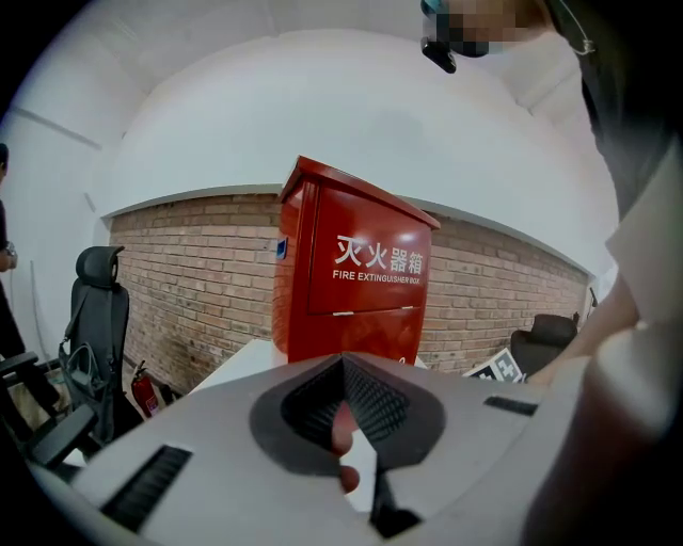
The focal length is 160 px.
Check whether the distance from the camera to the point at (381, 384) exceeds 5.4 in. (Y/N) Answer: N
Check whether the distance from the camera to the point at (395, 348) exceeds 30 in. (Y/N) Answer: N
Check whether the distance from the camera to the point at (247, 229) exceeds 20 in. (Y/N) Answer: Y
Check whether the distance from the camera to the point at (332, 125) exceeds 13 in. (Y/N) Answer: Y
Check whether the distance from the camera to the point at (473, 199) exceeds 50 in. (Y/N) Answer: N
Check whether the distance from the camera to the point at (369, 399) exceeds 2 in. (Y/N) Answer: Y
